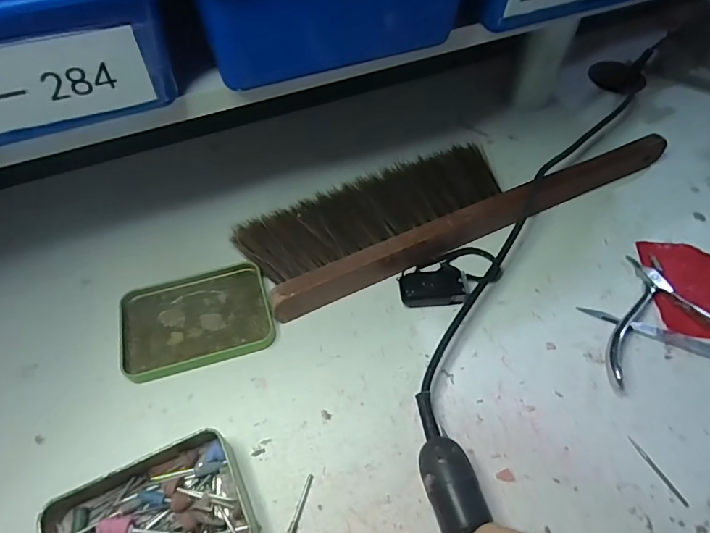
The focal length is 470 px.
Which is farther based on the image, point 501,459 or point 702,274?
point 702,274

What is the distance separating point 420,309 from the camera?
1.087ft

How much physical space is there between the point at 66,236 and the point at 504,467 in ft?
1.347

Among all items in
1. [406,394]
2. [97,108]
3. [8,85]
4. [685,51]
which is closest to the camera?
[8,85]

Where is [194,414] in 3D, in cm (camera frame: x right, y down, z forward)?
(-9.9, 9.1, 28.7)

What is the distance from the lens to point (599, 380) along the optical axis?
0.300 metres

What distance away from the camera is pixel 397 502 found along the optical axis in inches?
10.19

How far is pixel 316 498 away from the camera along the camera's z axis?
0.852 ft

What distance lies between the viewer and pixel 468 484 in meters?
0.244

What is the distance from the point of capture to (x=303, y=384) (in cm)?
29.8

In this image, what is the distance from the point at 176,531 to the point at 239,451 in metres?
0.050

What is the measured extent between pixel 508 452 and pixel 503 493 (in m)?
0.023

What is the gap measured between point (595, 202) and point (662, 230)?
55 mm

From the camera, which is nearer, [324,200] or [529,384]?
[529,384]

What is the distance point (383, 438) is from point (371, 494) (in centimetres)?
3.1

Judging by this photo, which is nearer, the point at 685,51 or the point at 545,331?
the point at 545,331

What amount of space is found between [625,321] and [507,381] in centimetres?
9.4

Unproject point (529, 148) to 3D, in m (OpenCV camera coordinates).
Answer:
(0.162, -0.109, 0.433)

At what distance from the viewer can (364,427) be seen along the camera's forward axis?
0.283m

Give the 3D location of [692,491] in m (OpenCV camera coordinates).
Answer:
(0.189, 0.126, 0.262)

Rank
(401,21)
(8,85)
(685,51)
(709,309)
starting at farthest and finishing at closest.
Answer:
(685,51) → (709,309) → (401,21) → (8,85)

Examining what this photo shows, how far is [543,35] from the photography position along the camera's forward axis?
1.392 ft

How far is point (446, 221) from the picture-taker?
344 mm
